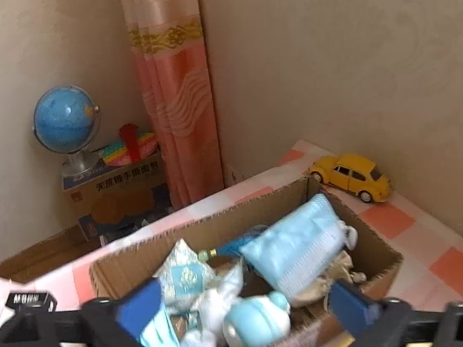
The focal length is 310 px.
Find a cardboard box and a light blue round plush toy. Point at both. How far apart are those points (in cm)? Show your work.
Cardboard box: at (380, 246), depth ≈ 24.7 cm
Light blue round plush toy: at (256, 323), depth ≈ 20.3 cm
Offset across the image ≈ 11.6 cm
Depth offset = 24.7 - 20.3 = 4.4 cm
Straight-line distance = √(offset across the image² + depth offset²) = √(11.6² + 4.4²) = 12.4 cm
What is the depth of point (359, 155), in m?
0.436
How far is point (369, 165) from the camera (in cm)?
38.0
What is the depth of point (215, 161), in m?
0.882
